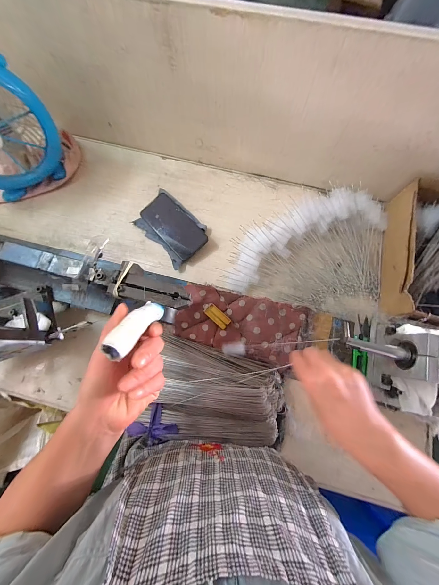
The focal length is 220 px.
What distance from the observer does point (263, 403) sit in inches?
15.17

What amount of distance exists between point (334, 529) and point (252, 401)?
0.19 metres

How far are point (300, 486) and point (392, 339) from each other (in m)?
0.25

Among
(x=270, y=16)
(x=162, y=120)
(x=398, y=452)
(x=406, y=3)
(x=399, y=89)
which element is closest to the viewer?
(x=398, y=452)

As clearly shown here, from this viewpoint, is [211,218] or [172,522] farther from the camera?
[211,218]

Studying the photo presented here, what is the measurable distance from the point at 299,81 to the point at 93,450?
22.83 inches

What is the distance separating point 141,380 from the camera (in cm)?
21.5

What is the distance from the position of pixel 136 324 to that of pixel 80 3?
19.13 inches

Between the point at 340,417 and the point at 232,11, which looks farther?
the point at 232,11

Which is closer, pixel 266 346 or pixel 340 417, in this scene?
pixel 340 417

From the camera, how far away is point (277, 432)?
15.66 inches

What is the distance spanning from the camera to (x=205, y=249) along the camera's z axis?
20.06 inches

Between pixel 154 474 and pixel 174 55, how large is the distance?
1.989 ft

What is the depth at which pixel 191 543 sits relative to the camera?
7.21 inches

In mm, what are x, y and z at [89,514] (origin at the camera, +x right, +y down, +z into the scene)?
(-136, 231, 233)

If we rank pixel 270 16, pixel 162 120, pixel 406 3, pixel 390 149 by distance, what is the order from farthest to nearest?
pixel 406 3 > pixel 162 120 > pixel 390 149 > pixel 270 16

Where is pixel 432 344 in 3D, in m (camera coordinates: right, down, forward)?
(0.275, 0.068, 0.289)

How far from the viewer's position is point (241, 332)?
407 mm

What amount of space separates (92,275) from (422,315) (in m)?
0.54

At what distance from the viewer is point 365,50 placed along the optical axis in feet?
1.01

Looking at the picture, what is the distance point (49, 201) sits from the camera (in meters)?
0.54

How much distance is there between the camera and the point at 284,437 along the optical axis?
1.350 ft

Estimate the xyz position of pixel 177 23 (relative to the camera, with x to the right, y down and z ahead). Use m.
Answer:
(-0.061, -0.396, 0.329)
